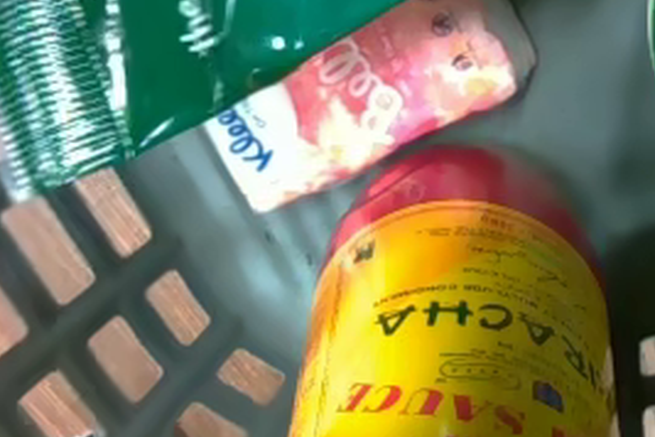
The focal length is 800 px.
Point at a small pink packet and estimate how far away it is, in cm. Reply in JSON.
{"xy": [435, 62], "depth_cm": 16.4}
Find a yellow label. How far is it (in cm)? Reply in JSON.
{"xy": [457, 389], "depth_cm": 9.6}
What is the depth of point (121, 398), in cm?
19.1
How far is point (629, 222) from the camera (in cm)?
19.9
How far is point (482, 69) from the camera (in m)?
0.164
